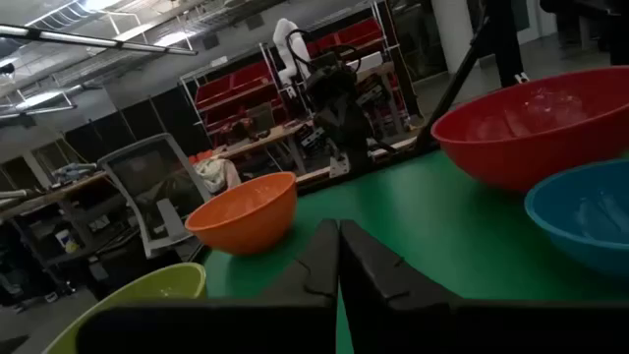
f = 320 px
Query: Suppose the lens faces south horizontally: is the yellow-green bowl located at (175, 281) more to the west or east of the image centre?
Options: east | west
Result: east
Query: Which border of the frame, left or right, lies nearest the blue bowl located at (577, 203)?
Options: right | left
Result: right
